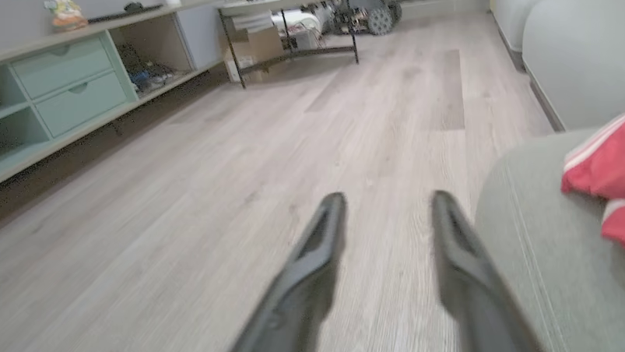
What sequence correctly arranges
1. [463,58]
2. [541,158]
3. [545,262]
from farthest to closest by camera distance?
[463,58]
[541,158]
[545,262]

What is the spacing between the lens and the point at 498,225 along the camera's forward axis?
1.304ft

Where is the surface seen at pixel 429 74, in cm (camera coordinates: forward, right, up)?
(194.8, 60.9, 52.9)

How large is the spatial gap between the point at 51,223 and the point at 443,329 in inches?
52.24

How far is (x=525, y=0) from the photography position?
5.028 feet

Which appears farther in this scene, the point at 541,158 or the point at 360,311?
the point at 360,311

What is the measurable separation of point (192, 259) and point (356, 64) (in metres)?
1.737

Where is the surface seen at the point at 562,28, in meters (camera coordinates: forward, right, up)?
(1.020, 0.738, 0.436)

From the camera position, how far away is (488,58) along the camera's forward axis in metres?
1.955

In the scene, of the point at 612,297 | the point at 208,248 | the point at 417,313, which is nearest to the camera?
the point at 612,297

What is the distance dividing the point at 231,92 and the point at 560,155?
219.7cm

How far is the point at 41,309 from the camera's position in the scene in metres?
1.052

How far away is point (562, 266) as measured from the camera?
0.301 m

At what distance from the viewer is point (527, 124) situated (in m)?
1.239

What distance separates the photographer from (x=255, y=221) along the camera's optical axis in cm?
114.1

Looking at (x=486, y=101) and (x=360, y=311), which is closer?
(x=360, y=311)

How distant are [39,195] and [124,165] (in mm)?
310

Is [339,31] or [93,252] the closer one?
[93,252]

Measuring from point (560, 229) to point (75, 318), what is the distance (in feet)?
3.351

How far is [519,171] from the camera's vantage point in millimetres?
443

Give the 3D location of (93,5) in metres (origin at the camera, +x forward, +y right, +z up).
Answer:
(2.182, -1.132, 0.892)

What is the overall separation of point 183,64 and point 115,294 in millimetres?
1615

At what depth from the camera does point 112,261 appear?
115.4 centimetres
